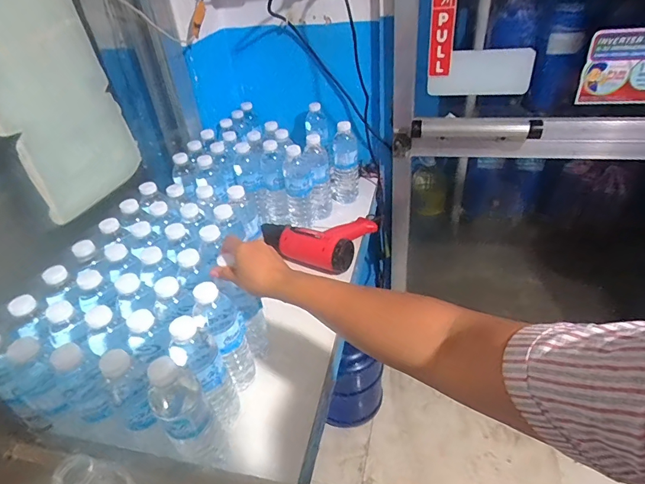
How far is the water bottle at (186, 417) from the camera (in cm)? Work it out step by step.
Opposite edges: (155, 359), (211, 465)
Actual span: about 15.2 cm
Apparent span = sqrt((211 - 155)^2 + (465 - 359)^2) = 120 px
Focal length: about 400 px
Distance = focal length * actual span / apparent span = 400 * 15.2 / 120 = 50.7 cm
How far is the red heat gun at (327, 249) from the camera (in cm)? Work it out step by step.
Opposite edges: (263, 237), (378, 230)
Actual span: about 25.9 cm
Apparent span = sqrt((378 - 263)^2 + (237 - 230)^2) = 115 px
Distance = focal length * actual span / apparent span = 400 * 25.9 / 115 = 90.1 cm
